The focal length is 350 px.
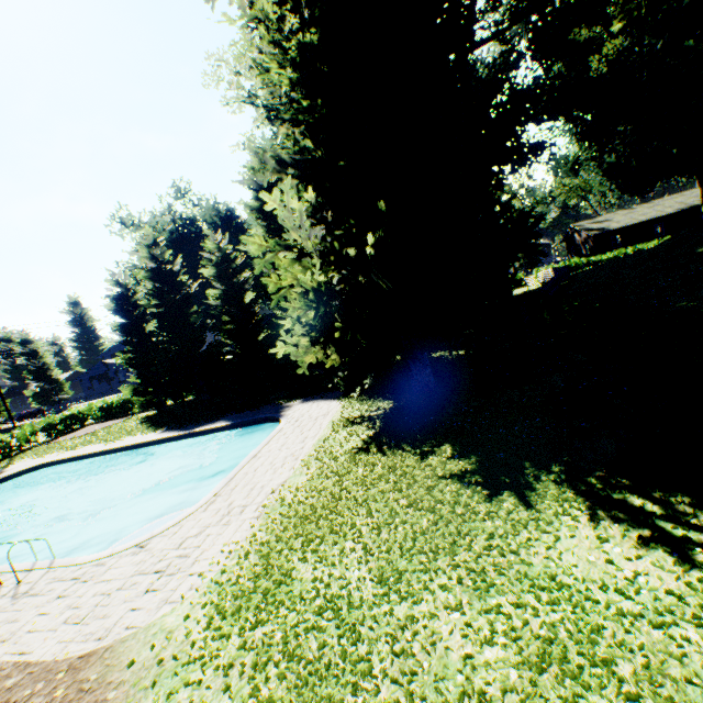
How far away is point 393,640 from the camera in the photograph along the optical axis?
4695 mm

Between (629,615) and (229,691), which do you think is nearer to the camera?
(629,615)

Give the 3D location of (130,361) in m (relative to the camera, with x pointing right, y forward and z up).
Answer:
(-17.87, 28.38, -0.84)

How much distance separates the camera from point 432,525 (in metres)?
6.72

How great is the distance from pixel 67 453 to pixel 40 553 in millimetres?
9206

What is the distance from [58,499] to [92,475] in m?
3.48

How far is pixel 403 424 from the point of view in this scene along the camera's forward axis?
12086mm

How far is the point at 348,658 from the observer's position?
15.2 feet

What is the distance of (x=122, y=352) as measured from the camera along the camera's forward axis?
2831 centimetres

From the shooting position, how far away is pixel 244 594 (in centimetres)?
627

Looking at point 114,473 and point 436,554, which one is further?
point 114,473

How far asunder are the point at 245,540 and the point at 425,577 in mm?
4348

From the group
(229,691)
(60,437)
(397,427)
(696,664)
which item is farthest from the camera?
(60,437)

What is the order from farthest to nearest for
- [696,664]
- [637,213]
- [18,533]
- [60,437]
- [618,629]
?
[637,213]
[60,437]
[18,533]
[618,629]
[696,664]

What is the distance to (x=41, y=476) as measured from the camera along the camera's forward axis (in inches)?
891

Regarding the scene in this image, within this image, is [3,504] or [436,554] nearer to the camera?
[436,554]

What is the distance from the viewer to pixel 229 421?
776 inches

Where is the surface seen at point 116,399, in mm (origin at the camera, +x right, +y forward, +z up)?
(-22580, 33844, -4601)

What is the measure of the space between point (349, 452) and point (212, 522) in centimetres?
426

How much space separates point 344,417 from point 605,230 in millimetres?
50194

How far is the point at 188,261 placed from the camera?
148 ft

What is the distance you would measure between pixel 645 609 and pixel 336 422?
1097 cm

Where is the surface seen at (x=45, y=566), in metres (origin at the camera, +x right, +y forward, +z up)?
(-8.07, 9.27, -5.67)
